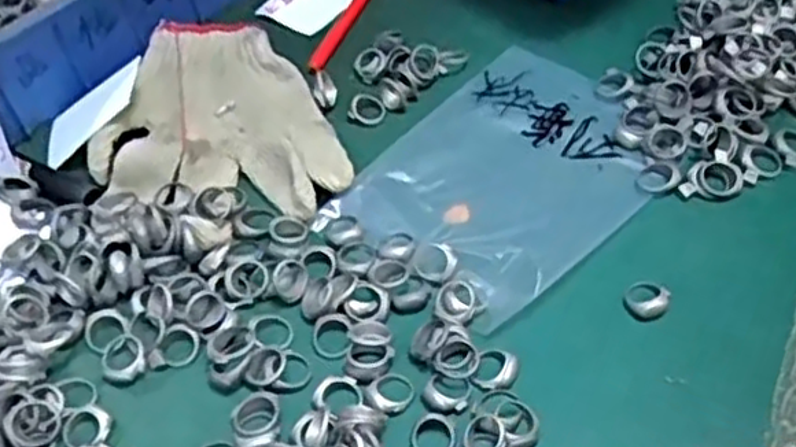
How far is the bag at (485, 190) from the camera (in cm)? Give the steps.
Opposite edges: (372, 241), (572, 69)
True size: about 15.6 cm
Size in pixels = sqrt((572 - 372)^2 + (241 - 69)^2) = 264 px
Focal length: about 860 px
Distance from the camera = focal length * true size / size in pixels = 860 * 15.6 / 264 = 50.8 cm
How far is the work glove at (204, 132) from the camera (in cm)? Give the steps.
Opposite edges: (87, 166), (354, 168)
True size: about 16.3 cm
Size in pixels = sqrt((354 - 87)^2 + (168 - 166)^2) = 267 px
Distance from the camera = focal length * true size / size in pixels = 860 * 16.3 / 267 = 52.5 cm
